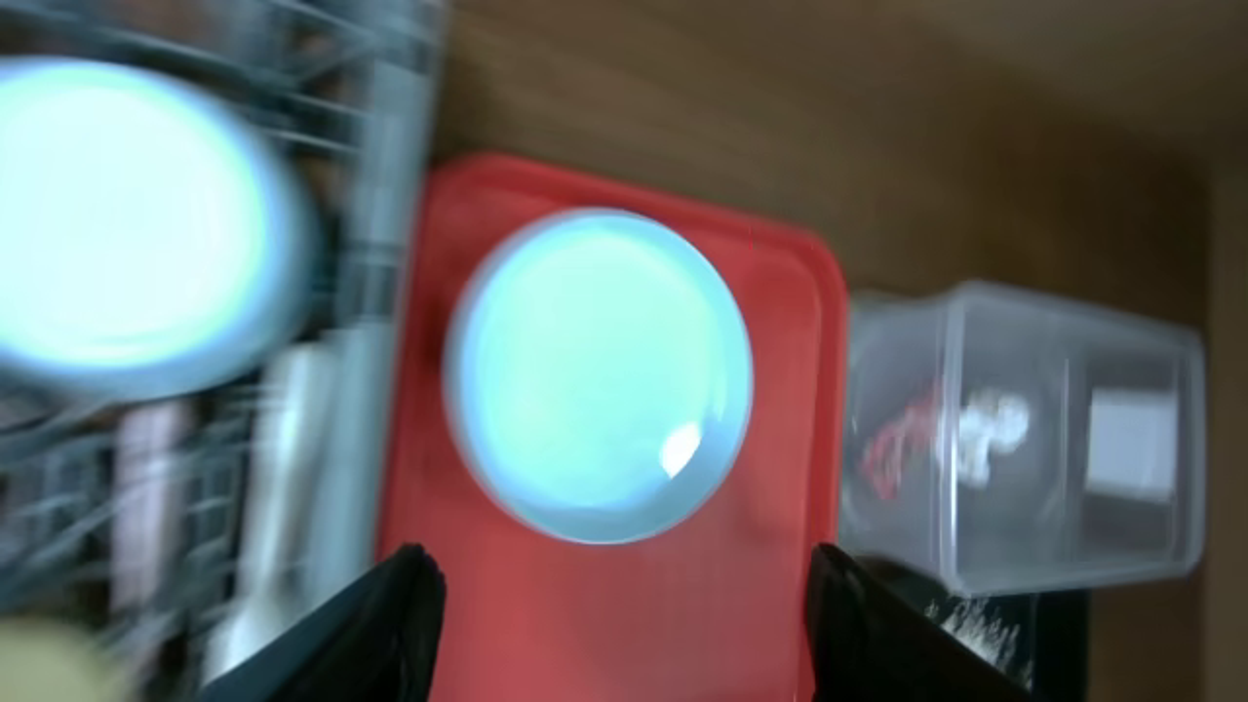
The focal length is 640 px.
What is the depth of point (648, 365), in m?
0.387
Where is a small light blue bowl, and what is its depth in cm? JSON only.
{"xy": [127, 215], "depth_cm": 20.2}
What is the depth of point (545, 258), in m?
0.359
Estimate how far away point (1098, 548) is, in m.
0.561
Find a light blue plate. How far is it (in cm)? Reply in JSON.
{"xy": [599, 375], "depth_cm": 37.3}
